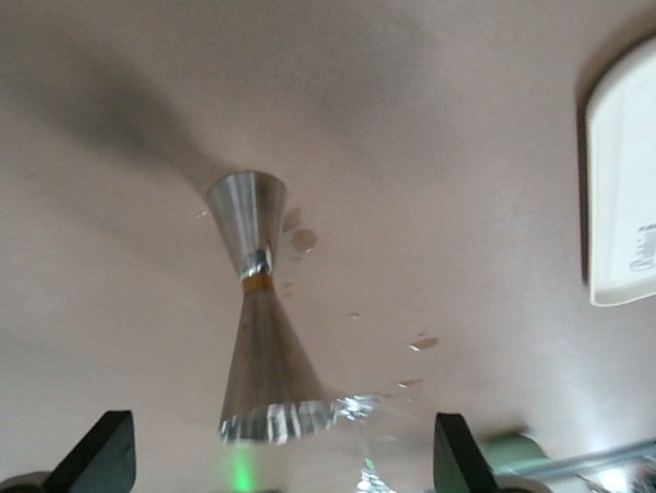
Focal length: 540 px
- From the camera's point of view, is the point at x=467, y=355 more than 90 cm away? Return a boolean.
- False
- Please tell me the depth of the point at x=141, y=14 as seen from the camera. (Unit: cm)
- It's about 17.8 cm away.
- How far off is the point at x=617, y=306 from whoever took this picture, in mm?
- The camera is 514 mm from the point at x=617, y=306.
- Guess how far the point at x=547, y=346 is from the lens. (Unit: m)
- It's 0.588 m away.
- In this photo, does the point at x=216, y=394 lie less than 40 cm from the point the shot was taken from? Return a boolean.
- False
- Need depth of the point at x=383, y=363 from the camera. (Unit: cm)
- Depth: 54.0 cm.
